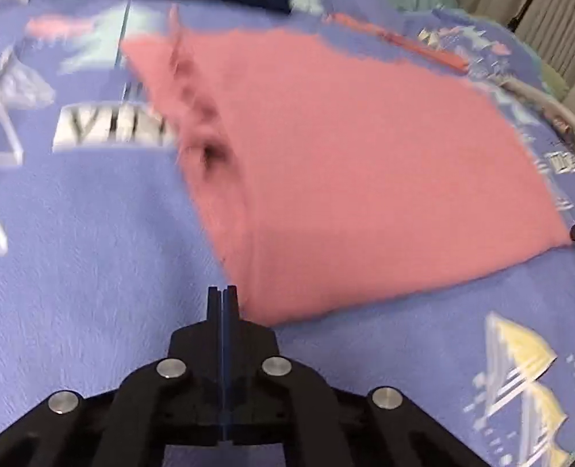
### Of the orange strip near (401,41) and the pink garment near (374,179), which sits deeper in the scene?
The orange strip

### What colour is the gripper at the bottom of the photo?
The gripper is black.

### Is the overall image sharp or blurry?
Blurry

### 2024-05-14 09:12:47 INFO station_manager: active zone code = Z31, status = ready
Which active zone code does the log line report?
Zone code Z31

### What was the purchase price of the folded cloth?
The photo cannot show that.

